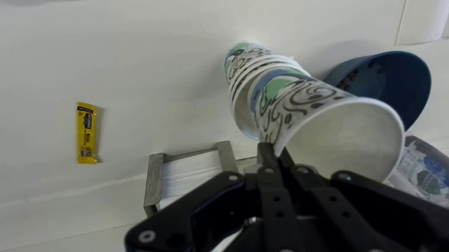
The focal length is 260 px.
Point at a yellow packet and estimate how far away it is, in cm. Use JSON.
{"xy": [86, 110], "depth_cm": 37.4}
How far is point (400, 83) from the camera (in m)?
0.407
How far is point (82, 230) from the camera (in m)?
0.523
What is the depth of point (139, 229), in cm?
8.9
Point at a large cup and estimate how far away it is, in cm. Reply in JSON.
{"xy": [337, 128], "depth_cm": 19.1}
